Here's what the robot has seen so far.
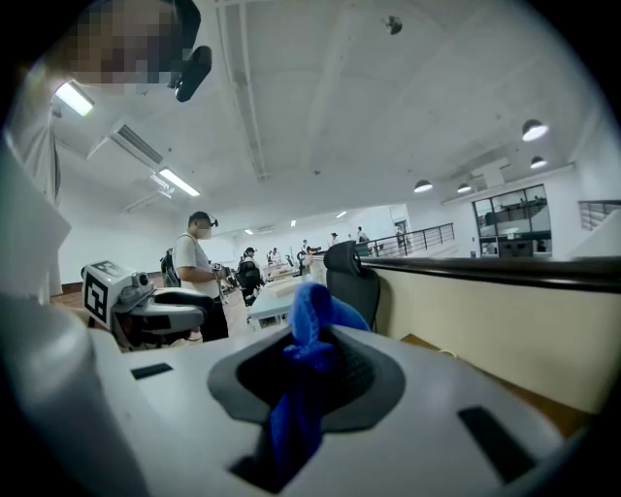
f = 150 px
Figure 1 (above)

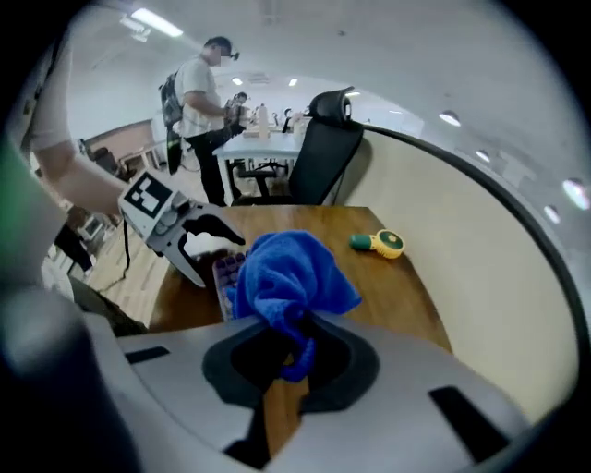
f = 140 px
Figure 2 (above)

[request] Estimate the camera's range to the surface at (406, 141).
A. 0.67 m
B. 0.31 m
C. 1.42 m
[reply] B
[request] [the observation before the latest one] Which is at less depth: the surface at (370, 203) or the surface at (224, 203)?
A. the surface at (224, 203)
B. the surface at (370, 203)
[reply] A
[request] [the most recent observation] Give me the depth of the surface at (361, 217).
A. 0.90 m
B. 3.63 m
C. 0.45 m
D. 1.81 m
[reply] C
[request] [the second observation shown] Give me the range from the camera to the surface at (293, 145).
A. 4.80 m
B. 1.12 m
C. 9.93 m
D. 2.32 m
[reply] B
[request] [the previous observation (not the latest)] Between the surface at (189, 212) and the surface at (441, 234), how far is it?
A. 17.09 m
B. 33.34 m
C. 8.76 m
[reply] C
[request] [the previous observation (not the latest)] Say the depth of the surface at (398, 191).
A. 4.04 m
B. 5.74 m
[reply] A
